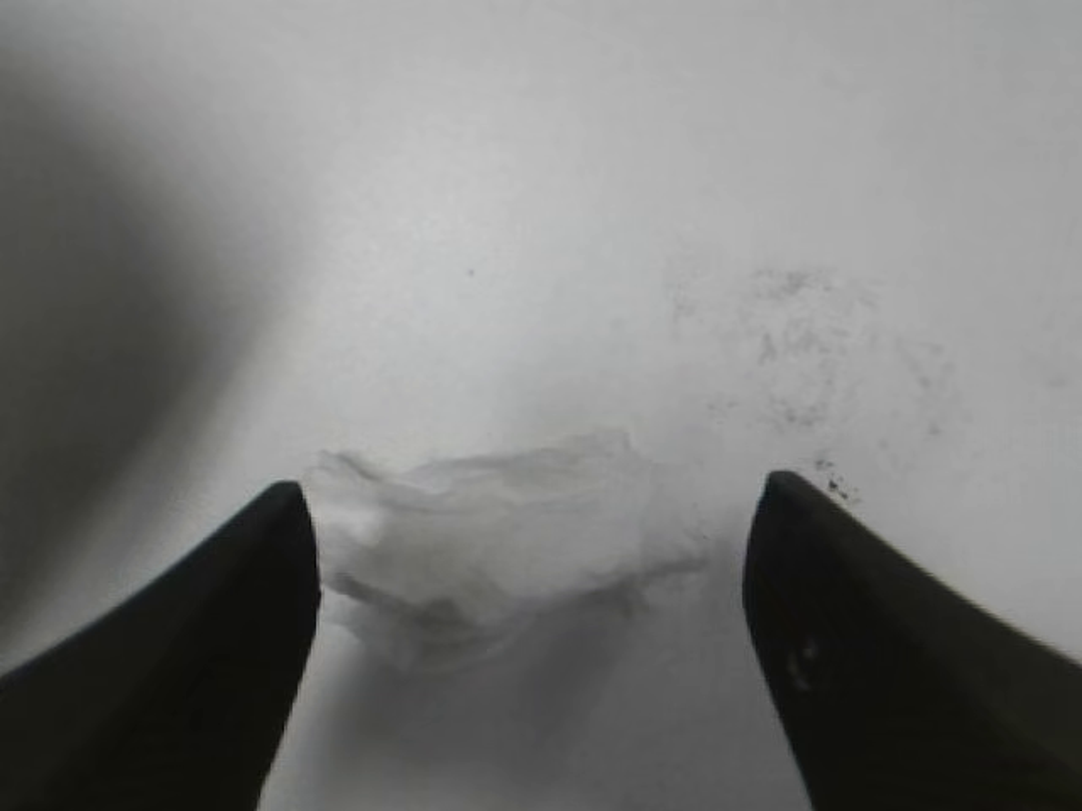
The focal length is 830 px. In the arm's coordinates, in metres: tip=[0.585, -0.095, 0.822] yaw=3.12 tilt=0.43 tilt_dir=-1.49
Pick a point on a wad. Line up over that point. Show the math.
Wad: at (491, 541)
Where the gripper would land: (542, 505)
Offset right in the image ≈ -0.010 m
Offset up in the image ≈ -0.007 m
Image right, in the arm's axes = (cos(yaw), sin(yaw)) = (cos(3.12), sin(3.12)) = (-1.000, 0.022)
Image up, in the arm's axes = (-sin(yaw), cos(yaw)) = (-0.022, -1.000)
Move = offset right × image right + offset up × image up = -0.010 × (-1.000, 0.022) + (-0.007) × (-0.022, -1.000) = (0.010, 0.007) m
Target = tip + move = (0.585, -0.095) + (0.010, 0.007) = (0.595, -0.088) m
Length of the move = √(0.010² + 0.007²) = 0.012 m
Lined up to begin with (within 0.02 m)? 0.012 < 0.02, so yes
